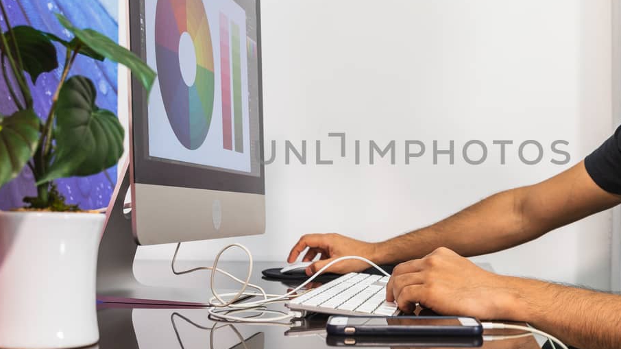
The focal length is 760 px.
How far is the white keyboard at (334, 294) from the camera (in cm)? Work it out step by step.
Edge pixels: (286, 305), (396, 305)
Actual size ≈ 14.9 cm
Size in the image = 396 − 286 = 110 px
Distance from the camera = focal length × actual size / size in the image = 760 × 14.9 / 110 = 102.9 cm
